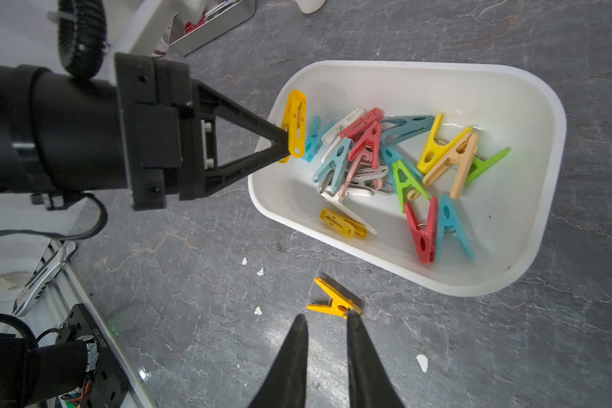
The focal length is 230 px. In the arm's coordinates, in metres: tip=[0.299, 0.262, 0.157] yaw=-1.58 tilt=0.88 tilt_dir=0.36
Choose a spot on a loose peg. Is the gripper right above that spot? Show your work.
Loose peg: at (336, 303)
Where the gripper would land: (384, 304)
Error right in the image ≈ -0.044 m
Error up in the image ≈ 0.000 m
Image right, in the arm's axes = (cos(yaw), sin(yaw)) = (cos(-1.58), sin(-1.58)) = (-0.009, -1.000)
Image up, in the arm's axes = (-sin(yaw), cos(yaw)) = (1.000, -0.009)
Move = error right × image right + error up × image up = -0.044 × (-0.009, -1.000) + 0.000 × (1.000, -0.009) = (0.000, 0.044) m
Target = tip + move = (0.299, 0.262) + (0.000, 0.044) = (0.299, 0.306) m
Length of the move = √(0.000² + 0.044²) = 0.044 m
Lined up (within 0.02 m)? 0.044 ≥ 0.02, so no
